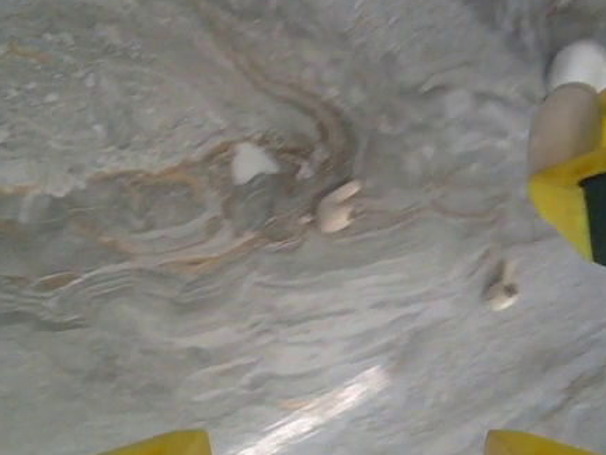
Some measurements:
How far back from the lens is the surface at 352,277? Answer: ~10.8 inches
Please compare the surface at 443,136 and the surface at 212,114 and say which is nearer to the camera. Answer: The surface at 212,114
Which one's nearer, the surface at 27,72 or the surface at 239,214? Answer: The surface at 27,72
